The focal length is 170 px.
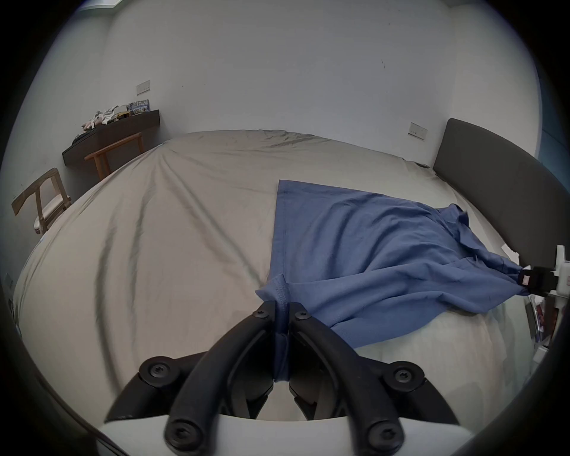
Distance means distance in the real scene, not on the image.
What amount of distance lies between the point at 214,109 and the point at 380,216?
1.23m

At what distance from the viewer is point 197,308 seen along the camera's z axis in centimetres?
16.0

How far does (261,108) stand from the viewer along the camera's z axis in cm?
92.6

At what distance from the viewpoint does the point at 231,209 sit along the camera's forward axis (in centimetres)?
30.6

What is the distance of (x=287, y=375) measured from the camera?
0.256ft

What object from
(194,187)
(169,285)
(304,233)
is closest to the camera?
(169,285)

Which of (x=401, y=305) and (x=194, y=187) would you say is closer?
(x=401, y=305)

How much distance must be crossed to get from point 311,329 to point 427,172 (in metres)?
1.33

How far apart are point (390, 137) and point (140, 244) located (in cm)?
142.4

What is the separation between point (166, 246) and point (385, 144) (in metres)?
1.36

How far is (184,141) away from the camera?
77.7 centimetres

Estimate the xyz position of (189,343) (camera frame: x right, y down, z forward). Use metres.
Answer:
(-0.098, 0.117, 0.128)

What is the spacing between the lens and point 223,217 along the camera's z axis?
0.29 metres

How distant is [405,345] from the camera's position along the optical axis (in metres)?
0.13

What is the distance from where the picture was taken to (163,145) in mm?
740

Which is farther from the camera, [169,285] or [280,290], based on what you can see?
[169,285]

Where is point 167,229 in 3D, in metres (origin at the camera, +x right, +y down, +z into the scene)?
(-0.203, 0.000, 0.247)

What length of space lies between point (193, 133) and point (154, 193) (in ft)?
3.08

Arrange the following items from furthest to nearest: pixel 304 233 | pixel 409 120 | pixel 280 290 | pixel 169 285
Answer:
pixel 409 120 > pixel 304 233 > pixel 169 285 > pixel 280 290

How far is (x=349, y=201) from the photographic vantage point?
1.064 ft

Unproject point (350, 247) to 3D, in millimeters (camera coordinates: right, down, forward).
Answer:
(93, 27, 230)

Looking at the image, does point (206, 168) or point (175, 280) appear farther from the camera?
point (206, 168)

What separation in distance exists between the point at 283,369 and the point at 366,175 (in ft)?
1.99
